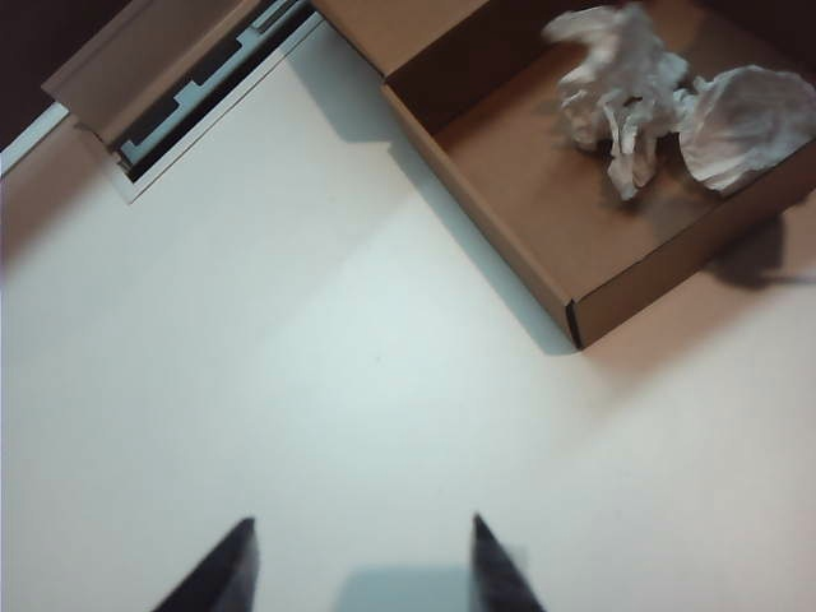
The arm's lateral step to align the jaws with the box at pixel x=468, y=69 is 3.8 cm to the right.
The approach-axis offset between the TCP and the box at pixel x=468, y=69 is 33.1 cm.
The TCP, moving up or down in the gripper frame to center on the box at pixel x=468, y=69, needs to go 3.3 cm up.
